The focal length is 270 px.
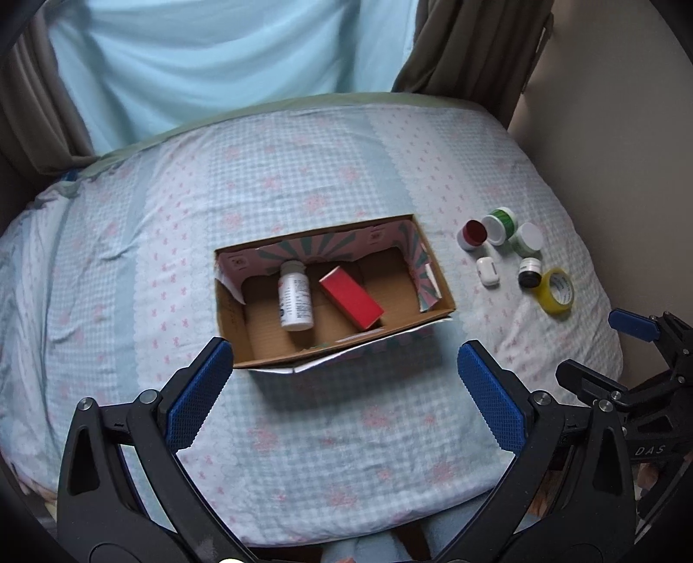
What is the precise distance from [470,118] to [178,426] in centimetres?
91.5

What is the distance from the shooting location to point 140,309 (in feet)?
1.256

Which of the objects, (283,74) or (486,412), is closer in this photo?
(486,412)

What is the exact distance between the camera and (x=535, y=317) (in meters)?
0.430

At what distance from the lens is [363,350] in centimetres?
38.9

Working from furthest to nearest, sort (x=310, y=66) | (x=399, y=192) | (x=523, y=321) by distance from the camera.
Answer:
(x=310, y=66), (x=399, y=192), (x=523, y=321)

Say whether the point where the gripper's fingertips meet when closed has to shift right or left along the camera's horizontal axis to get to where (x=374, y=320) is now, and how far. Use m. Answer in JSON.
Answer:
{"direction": "right", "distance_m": 0.041}

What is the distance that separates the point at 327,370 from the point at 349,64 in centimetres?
96.8

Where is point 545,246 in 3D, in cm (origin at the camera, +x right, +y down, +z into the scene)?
(46.8, -4.5, 50.1)

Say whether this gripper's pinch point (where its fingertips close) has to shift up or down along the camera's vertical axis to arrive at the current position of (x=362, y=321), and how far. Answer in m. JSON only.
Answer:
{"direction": "down", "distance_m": 0.045}

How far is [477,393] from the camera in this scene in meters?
0.087

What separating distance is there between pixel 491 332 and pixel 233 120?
30.83 inches

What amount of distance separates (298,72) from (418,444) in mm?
1077

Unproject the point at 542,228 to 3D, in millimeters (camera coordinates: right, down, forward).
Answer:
(478, -91, 520)

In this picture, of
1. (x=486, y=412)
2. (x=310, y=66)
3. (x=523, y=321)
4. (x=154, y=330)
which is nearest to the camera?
(x=486, y=412)

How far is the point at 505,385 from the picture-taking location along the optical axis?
0.073 meters

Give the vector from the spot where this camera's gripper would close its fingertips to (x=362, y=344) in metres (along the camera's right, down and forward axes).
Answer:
(0.020, 0.061, 0.183)

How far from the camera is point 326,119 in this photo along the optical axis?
0.612m

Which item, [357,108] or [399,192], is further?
[357,108]

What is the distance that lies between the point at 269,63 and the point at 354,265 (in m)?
0.773

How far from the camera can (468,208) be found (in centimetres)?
52.9

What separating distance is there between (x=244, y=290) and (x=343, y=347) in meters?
0.198

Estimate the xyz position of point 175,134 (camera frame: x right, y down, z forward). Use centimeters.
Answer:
(-48.2, -36.9, 57.0)

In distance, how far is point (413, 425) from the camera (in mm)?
345

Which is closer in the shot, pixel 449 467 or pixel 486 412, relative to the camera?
pixel 486 412

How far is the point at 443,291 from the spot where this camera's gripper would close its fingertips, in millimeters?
258

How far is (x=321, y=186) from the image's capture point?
0.520 meters
